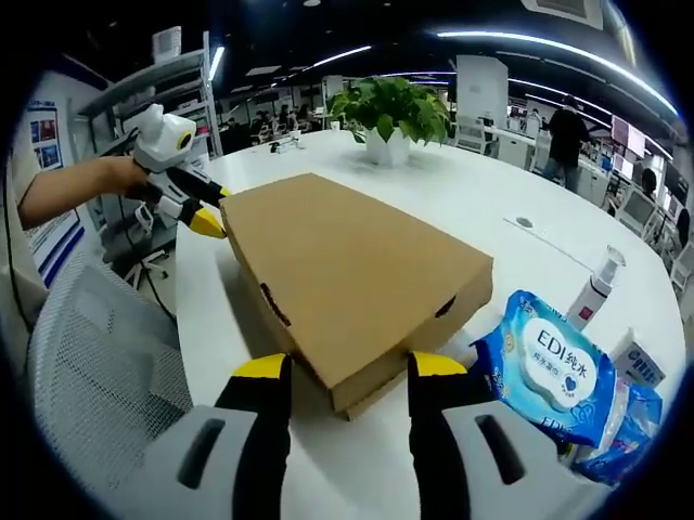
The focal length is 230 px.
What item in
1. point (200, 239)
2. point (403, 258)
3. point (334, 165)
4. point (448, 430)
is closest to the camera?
point (448, 430)

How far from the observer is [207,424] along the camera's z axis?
4.8 centimetres

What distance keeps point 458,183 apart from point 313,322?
57.6 centimetres

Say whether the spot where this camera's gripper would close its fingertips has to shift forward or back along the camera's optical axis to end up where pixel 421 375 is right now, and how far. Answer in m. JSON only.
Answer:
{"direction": "back", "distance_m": 0.046}

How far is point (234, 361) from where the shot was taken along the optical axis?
19.4 centimetres

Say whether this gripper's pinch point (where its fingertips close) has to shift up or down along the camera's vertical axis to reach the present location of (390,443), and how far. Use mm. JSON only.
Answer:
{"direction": "down", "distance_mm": 89}

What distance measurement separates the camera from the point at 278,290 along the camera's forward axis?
12.7cm

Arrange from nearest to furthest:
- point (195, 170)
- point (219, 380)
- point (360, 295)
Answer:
point (360, 295), point (219, 380), point (195, 170)

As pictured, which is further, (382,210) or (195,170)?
(195,170)

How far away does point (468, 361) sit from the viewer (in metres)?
0.178

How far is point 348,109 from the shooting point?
1.838 feet

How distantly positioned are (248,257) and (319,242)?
0.175 ft

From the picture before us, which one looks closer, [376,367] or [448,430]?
[448,430]

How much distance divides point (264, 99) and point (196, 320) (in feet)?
23.623

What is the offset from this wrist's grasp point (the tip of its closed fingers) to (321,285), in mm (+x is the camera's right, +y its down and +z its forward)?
(-26, -39, 2)

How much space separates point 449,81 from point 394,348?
642.7 cm

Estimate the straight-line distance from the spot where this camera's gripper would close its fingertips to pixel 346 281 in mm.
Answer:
43

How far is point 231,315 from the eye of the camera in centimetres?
24.2

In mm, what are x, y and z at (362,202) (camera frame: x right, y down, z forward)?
(15, -53, 220)

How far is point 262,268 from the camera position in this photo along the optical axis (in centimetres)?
14.5

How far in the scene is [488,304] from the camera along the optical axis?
228mm

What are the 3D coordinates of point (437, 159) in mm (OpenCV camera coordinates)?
(329, -354, 741)

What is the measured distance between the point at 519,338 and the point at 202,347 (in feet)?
1.054

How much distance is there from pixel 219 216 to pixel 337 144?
0.782 meters

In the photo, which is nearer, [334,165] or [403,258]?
[403,258]

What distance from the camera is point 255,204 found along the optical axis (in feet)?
0.771

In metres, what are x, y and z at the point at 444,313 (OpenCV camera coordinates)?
(0.054, 0.032, 0.118)
